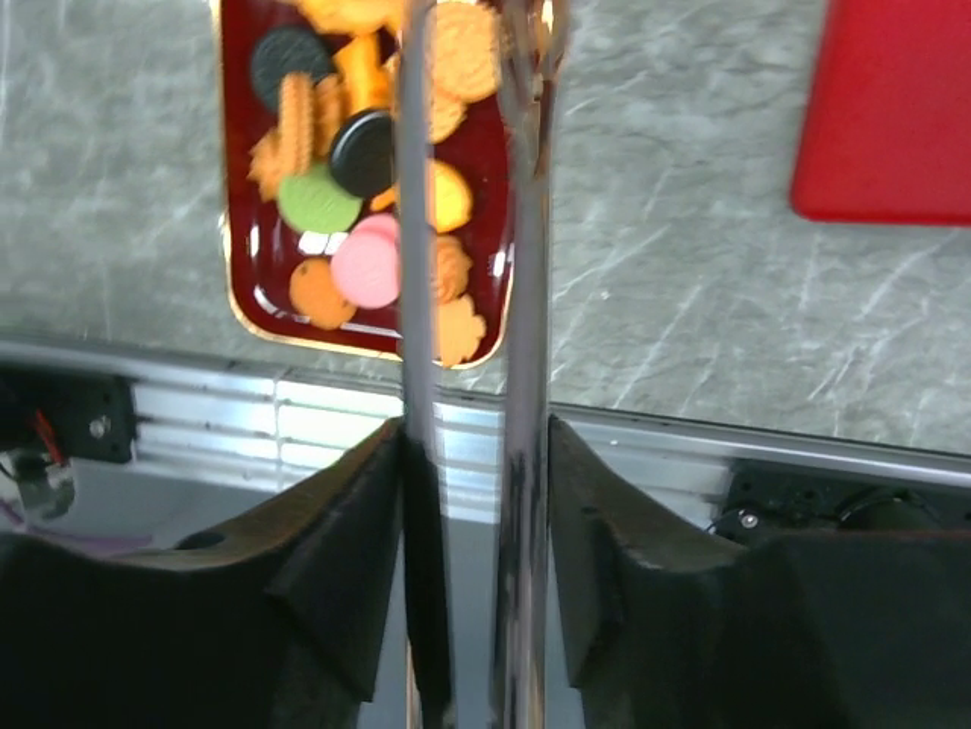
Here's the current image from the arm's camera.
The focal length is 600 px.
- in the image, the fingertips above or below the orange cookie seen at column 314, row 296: below
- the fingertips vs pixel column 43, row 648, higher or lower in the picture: higher
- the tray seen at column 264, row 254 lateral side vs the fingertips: left
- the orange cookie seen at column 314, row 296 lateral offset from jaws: 10.6 cm to the left
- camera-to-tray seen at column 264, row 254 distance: 35.8 cm
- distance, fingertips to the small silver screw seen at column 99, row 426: 37.9 cm
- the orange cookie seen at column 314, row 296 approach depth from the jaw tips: 17.8 cm
